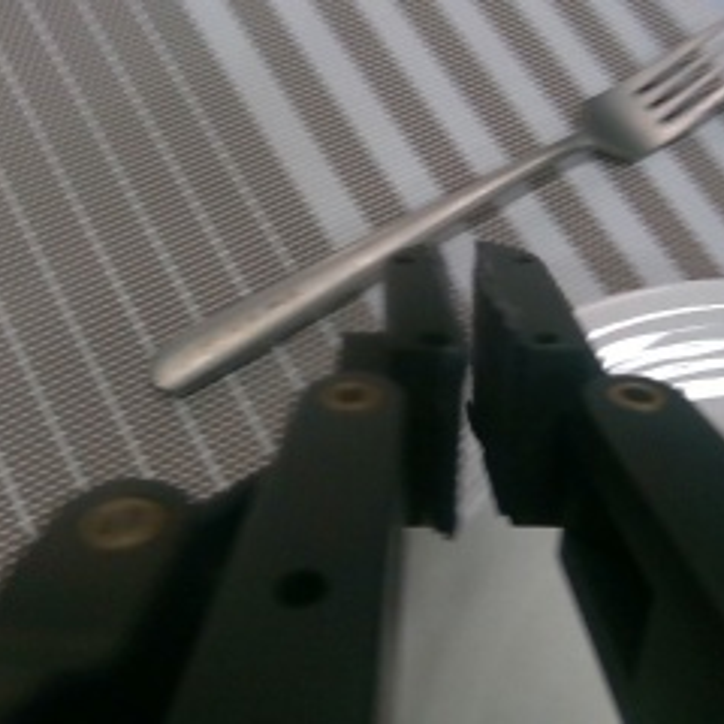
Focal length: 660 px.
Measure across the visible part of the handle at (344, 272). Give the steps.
Actual span ≈ 13.0 cm
Edge pixels: (154, 382), (583, 136)
Span in the image = √((583 − 154)² + (382 − 136)²) = 495 px
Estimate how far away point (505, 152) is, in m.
0.180
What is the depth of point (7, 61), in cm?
16.9
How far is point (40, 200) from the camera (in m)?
0.157
